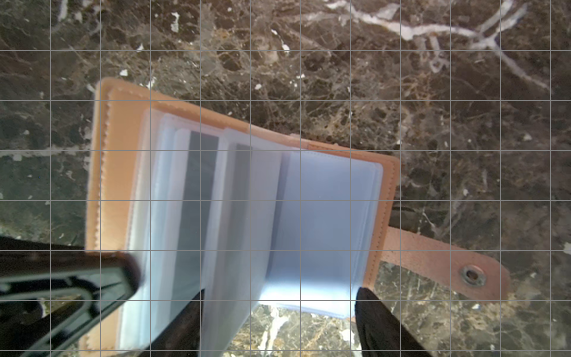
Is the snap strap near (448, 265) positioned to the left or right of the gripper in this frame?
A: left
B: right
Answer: B
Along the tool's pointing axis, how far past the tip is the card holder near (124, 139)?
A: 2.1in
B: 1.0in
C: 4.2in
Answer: B
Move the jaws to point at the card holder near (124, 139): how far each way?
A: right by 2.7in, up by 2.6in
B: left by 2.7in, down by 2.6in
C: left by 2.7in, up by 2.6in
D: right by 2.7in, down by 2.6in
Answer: C
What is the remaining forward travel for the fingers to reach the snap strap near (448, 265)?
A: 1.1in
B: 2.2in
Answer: A
